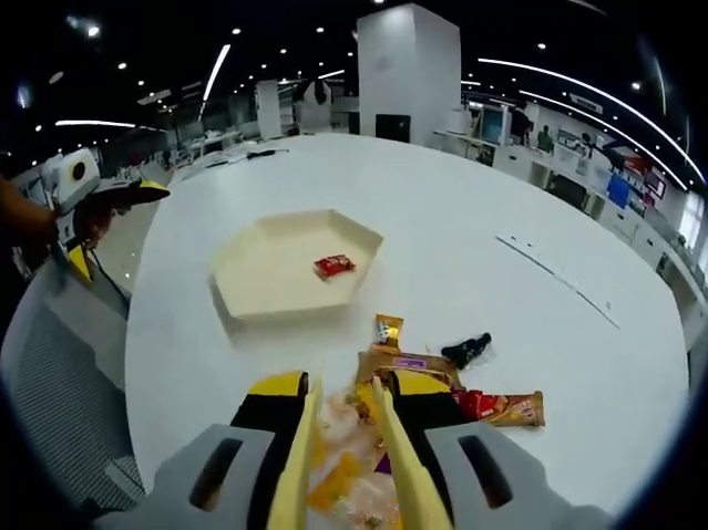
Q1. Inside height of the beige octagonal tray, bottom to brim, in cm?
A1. approx. 2.8 centimetres

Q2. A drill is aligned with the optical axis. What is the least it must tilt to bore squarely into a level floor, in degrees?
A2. approx. 51 deg

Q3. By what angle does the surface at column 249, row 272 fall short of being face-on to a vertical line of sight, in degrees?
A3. approx. 3 deg

